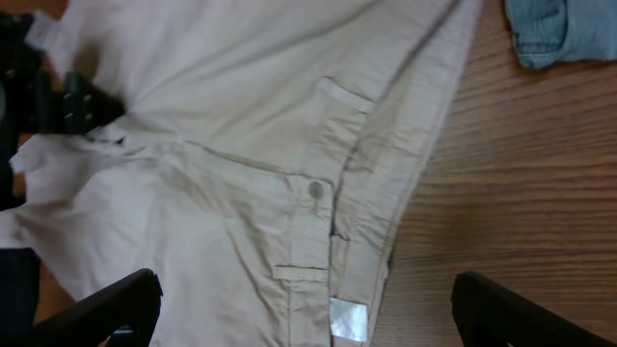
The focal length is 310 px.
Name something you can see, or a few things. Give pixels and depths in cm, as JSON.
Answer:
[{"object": "waist button", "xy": [315, 191], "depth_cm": 31.6}]

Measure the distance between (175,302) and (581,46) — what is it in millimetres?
465

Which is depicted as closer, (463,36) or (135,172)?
(463,36)

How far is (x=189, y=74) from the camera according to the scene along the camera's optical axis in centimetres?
37.4

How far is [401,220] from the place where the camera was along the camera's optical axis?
0.290 metres

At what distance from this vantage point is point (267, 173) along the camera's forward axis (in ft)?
1.105

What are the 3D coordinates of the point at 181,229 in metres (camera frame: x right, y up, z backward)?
(-0.152, -0.071, -0.382)

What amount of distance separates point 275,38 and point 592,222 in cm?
32.7

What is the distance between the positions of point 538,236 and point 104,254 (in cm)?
50.6

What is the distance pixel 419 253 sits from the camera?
28.5 centimetres

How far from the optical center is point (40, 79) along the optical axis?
12.61 inches

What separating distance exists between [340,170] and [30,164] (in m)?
0.489

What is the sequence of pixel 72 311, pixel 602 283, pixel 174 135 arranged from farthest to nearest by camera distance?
1. pixel 174 135
2. pixel 602 283
3. pixel 72 311

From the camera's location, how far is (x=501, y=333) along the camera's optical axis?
0.240 feet

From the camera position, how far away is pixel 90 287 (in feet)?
1.450

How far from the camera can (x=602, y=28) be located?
0.701 ft

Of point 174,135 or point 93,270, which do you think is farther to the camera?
point 93,270

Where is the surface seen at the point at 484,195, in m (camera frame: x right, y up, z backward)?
(0.153, -0.020, -0.266)
